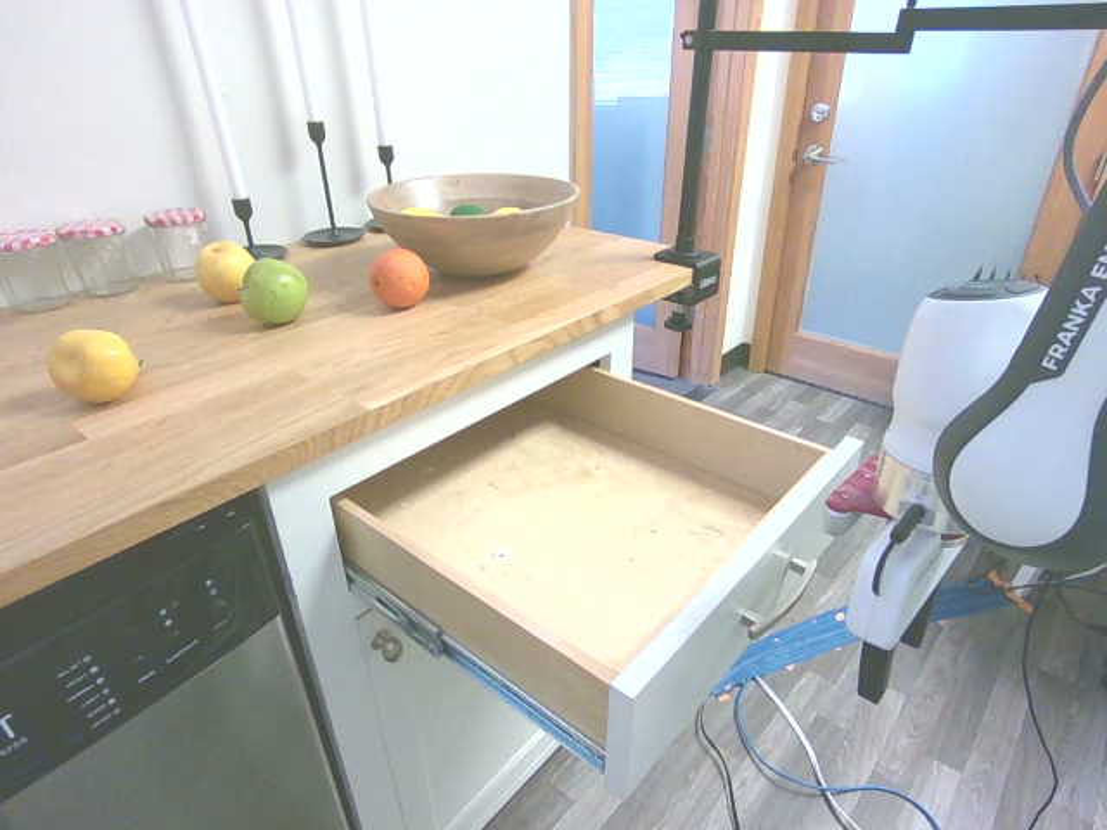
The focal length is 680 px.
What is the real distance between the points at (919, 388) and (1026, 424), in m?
0.118
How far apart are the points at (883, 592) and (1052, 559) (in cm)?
12.9
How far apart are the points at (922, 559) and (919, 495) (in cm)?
4.6
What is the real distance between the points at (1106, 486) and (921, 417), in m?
0.147
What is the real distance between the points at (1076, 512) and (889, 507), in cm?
17.4
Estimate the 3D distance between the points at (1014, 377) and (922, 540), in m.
0.130
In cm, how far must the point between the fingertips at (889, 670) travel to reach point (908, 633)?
4.3
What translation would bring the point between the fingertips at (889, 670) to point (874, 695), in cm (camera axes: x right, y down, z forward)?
-3.1, 0.8, -3.7
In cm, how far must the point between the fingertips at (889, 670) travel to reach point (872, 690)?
5.1
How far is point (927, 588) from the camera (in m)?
0.519
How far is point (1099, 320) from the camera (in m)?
0.328
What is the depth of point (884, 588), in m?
0.475
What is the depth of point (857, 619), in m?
0.494
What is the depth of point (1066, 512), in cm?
34.4
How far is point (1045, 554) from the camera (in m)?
0.360
